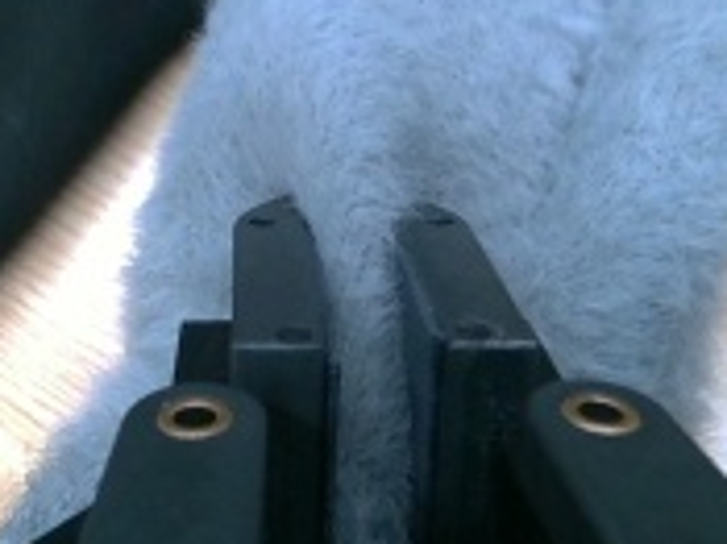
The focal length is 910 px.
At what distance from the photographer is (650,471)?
0.065 metres

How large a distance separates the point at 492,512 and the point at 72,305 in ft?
0.315

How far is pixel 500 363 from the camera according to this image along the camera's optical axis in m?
0.077

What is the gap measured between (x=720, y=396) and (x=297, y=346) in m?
0.099

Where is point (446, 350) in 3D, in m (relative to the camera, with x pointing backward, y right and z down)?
(-0.077, 0.007, 0.006)

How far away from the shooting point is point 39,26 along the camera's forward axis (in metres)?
0.165

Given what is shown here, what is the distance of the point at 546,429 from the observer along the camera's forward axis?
0.228ft

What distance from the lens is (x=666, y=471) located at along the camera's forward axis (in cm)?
6.5

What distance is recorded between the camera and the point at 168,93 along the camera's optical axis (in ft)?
0.574

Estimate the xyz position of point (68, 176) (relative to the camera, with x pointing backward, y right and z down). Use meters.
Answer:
(-0.163, -0.055, -0.018)

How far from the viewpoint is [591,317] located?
114 mm

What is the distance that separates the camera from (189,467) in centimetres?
6.3

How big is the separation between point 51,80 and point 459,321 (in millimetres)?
111

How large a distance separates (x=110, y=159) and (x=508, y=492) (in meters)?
0.115

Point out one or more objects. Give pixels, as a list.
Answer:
- grey mitten (521, 64)
